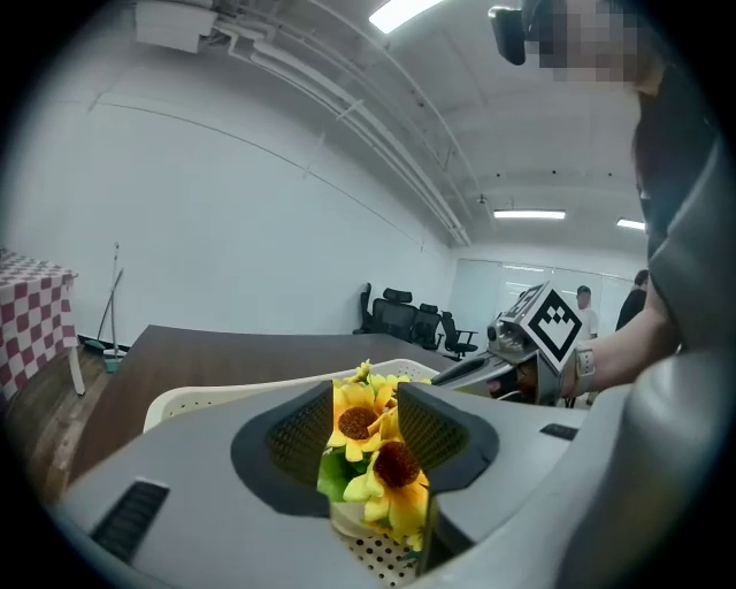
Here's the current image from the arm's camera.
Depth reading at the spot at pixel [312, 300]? Approximately 6.1 feet.
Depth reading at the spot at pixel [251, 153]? Approximately 3.8 feet.
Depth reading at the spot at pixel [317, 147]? Approximately 5.1 feet.
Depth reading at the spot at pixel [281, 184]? Approximately 4.7 feet.
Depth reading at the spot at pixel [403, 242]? Approximately 9.0 feet.
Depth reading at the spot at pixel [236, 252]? Approximately 4.3 feet.
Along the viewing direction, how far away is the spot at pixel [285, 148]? Approximately 4.4 feet.
